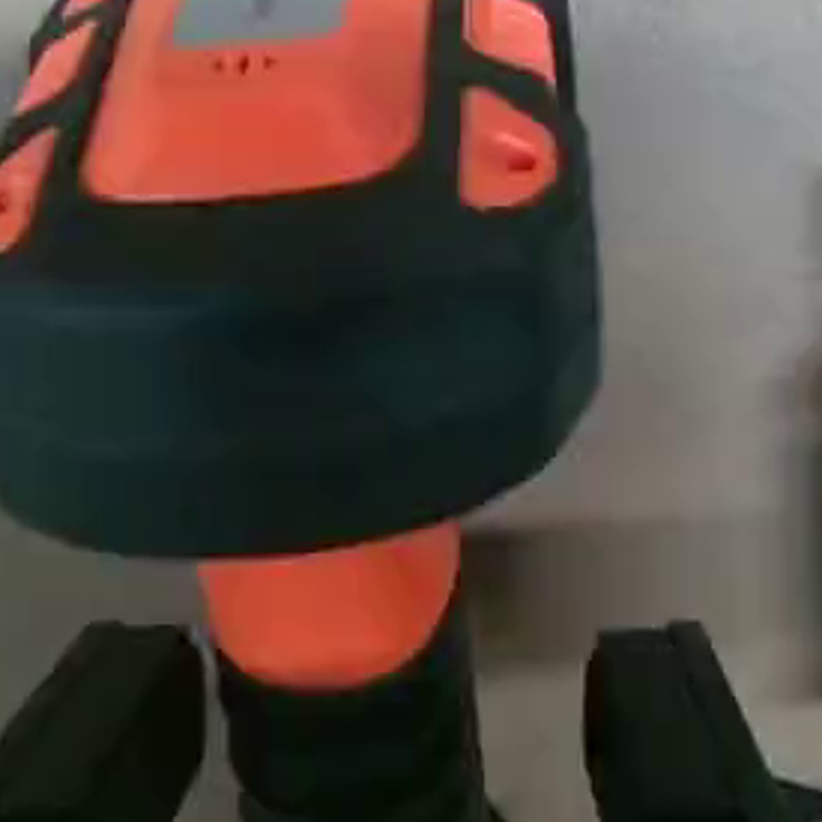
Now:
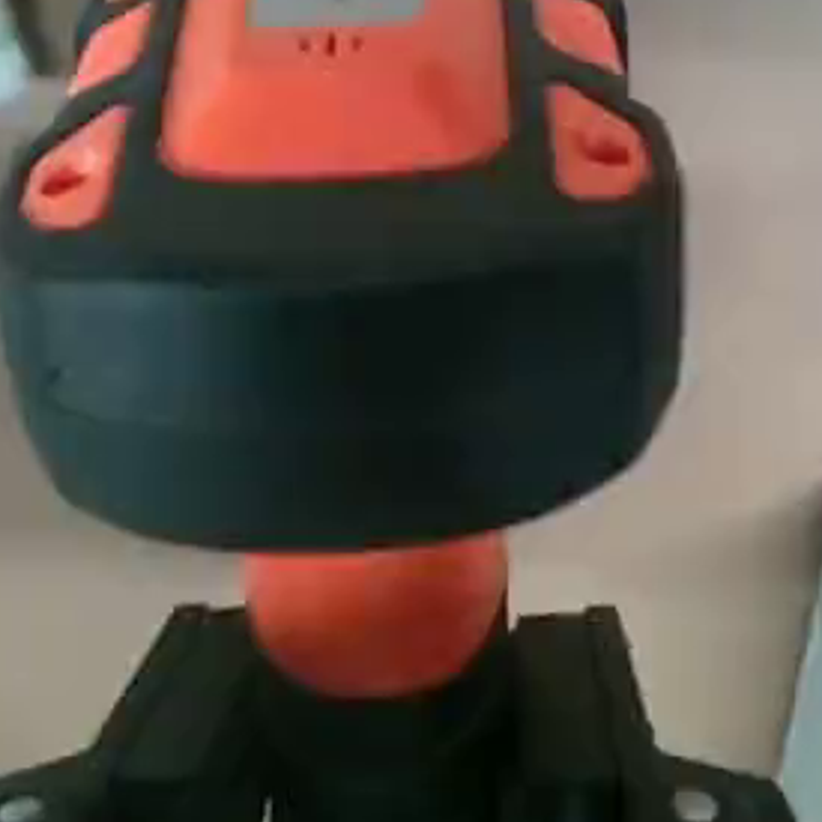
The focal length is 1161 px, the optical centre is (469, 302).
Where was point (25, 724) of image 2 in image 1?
out of view
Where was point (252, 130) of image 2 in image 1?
moved
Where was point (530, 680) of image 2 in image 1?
on the gripper
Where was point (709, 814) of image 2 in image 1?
on the gripper
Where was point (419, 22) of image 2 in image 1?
moved
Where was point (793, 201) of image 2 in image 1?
out of view
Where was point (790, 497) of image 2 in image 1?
out of view
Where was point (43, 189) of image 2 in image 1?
on the gripper
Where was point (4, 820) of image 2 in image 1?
on the gripper
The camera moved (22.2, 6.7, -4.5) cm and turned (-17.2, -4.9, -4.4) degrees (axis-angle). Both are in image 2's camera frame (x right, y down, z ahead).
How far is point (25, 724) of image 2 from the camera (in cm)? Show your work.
Same point in image 1: out of view, so can't triangulate
Estimated depth ≈ 39.5 cm
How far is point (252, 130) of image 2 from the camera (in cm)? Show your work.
Same point in image 1: it moved, so can't triangulate
Estimated depth ≈ 9.4 cm
